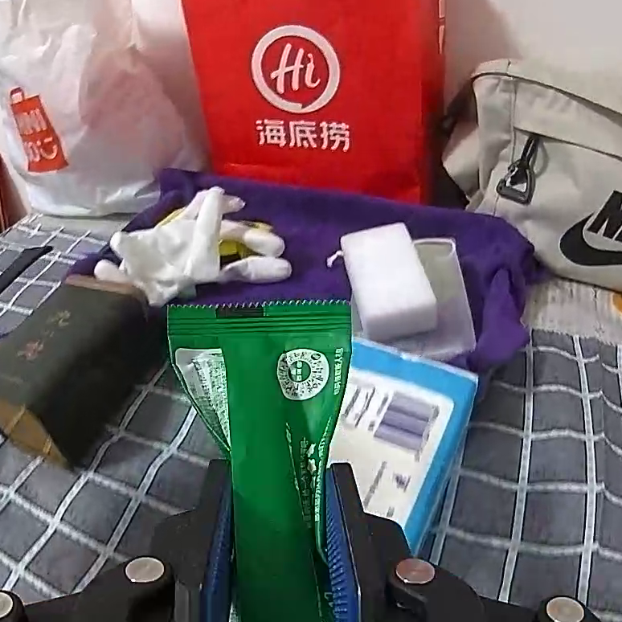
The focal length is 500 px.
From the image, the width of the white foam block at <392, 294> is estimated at 2.0 inches.
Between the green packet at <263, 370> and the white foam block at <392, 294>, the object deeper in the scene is the white foam block.
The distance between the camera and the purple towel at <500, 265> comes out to 13.8 inches.
